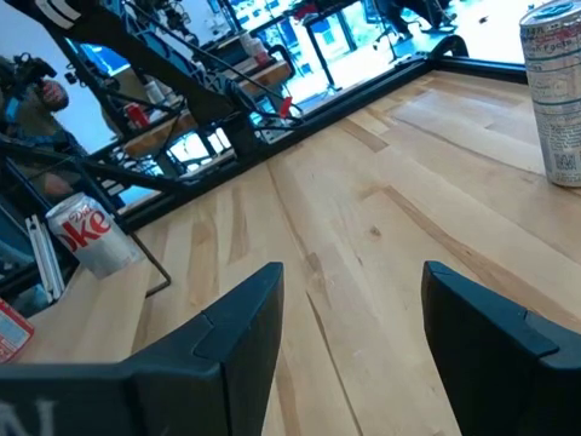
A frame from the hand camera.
Given pixel (297,373) and pixel (149,139), return the one farther from the camera.
A) pixel (149,139) B) pixel (297,373)
Answer: A) pixel (149,139)
What distance separates pixel (456,183) from the camera?
A) 25 centimeters B) 38 centimeters
Answer: B) 38 centimeters
What depth does the camera see pixel (471,222) at?
A) 18 centimeters B) 5 centimeters C) 10 centimeters D) 33 centimeters
Answer: D) 33 centimeters
Given pixel (346,171) and pixel (321,153), return the one farther from the camera.
A) pixel (346,171) B) pixel (321,153)
Answer: B) pixel (321,153)
